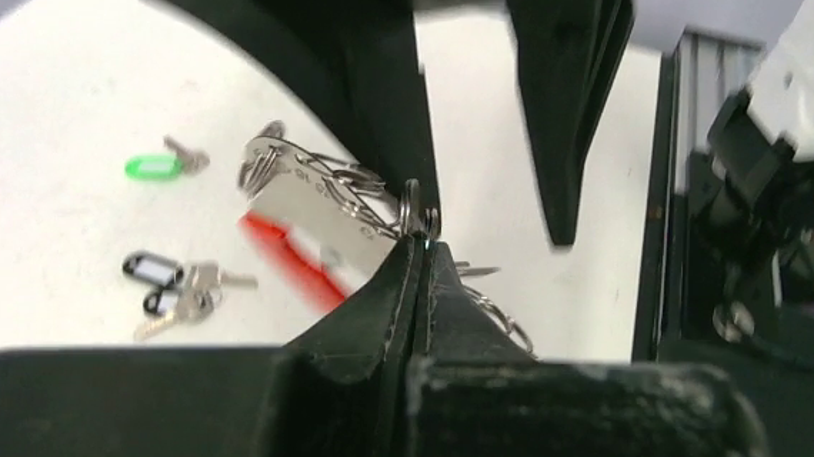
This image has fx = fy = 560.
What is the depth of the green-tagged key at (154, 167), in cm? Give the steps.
Actual size ≈ 4.9 cm
Edge pixels: (124, 167), (182, 167)
Size in the image = 182 - 124 = 58 px
Distance from the camera = focal length × actual size / size in the image = 560 × 4.9 / 58 = 47.3 cm
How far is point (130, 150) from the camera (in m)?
0.50
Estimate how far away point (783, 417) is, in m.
0.38
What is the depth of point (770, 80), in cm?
34.6
